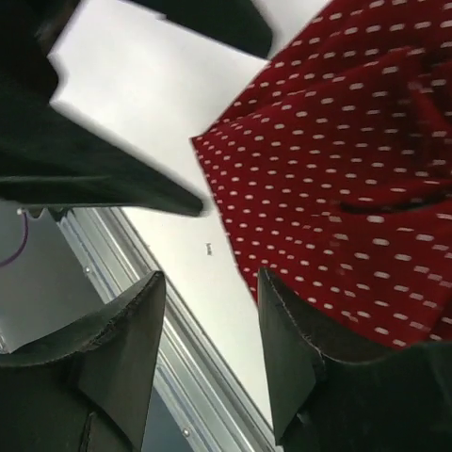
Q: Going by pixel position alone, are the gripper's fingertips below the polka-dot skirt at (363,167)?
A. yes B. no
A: A.
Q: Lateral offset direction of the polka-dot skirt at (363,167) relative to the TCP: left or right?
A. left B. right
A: B.
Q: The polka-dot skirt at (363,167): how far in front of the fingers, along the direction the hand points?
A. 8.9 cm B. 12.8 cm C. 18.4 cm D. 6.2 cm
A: A.
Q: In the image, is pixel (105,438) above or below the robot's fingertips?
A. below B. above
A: A.
